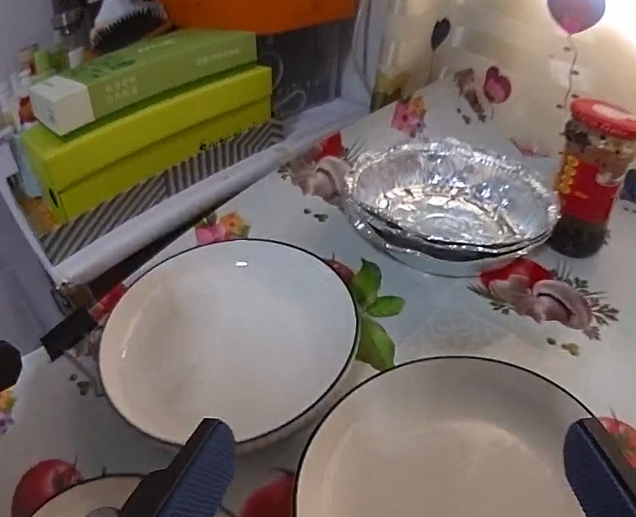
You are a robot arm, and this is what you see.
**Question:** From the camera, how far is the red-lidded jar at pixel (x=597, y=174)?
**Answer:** 12.2 in

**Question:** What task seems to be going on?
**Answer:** The gripper seems to be handling or arranging dishes on a table.

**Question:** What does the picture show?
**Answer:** A gripper is over a table with a patterned cover that holds white dishes with dark rims, foil bowls and a jar, beside a shelf of boxes.

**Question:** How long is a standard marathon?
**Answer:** A standard marathon is about 42.2 kilometres long.

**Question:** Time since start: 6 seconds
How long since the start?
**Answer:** 6 seconds

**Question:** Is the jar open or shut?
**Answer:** The jar is shut with its lid on.

